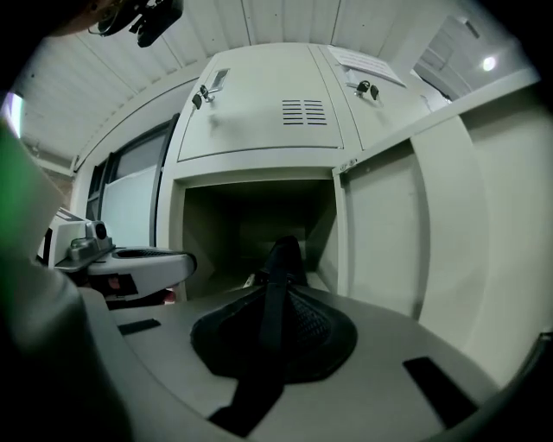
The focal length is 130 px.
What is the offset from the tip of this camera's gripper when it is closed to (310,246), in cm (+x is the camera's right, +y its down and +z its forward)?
(12.5, 4.3, 34.0)

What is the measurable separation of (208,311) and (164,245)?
0.589ft

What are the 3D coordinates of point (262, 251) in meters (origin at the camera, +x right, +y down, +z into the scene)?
(-0.066, 0.142, 0.558)

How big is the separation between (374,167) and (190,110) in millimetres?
330

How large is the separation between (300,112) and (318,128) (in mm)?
41

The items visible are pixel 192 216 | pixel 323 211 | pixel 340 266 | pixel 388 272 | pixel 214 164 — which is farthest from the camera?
pixel 323 211

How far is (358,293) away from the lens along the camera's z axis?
0.13 meters

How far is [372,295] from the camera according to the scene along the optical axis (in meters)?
0.11

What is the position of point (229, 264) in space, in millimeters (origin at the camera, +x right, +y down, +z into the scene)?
(-172, 163, 438)

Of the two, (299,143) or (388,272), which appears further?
(299,143)

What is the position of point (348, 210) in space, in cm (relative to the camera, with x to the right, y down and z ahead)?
(8.9, -1.1, 15.1)

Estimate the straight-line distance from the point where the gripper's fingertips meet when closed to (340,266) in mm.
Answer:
94

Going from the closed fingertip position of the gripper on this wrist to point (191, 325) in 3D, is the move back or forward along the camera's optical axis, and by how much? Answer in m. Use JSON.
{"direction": "back", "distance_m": 0.069}

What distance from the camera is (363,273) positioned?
0.423 ft

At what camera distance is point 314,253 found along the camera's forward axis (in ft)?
1.30

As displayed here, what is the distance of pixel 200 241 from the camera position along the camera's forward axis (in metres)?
0.28

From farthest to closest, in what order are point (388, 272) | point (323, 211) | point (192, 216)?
point (323, 211), point (192, 216), point (388, 272)

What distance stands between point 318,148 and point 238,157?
0.364 feet

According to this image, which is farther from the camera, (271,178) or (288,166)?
(271,178)

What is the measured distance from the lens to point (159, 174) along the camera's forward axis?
919 mm

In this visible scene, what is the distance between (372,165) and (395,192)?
0.04 m

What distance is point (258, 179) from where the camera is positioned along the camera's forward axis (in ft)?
0.61

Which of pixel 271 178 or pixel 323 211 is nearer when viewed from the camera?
pixel 271 178

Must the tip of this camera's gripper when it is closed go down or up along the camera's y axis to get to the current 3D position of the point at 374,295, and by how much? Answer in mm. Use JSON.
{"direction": "down", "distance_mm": 30}

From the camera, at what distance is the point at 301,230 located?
1.835 ft

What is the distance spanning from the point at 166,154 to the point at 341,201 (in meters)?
1.53

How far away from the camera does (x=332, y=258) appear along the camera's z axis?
0.781 feet
